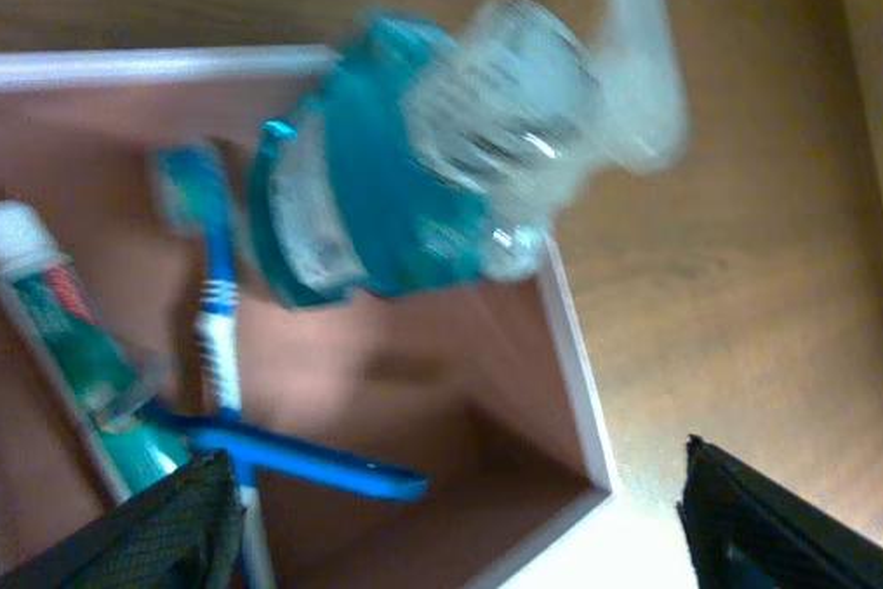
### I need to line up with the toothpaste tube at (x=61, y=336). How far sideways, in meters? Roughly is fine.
Left: 0.14 m.

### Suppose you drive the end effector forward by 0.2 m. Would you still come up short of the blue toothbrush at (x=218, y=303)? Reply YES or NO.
NO.

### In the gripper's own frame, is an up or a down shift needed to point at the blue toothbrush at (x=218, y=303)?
Down.

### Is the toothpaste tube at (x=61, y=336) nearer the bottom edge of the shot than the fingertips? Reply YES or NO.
NO.

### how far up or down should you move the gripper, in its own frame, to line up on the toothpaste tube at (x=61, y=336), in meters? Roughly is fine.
Down: 0.03 m.

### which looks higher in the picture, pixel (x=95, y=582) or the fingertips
The fingertips.

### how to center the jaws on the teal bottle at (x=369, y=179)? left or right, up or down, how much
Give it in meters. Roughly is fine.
Left: 0.03 m, then up: 0.03 m.

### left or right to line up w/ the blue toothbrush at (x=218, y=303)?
Left.

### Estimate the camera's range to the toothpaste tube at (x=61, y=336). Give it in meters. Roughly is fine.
0.19 m.

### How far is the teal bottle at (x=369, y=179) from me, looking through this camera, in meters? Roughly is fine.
0.15 m.

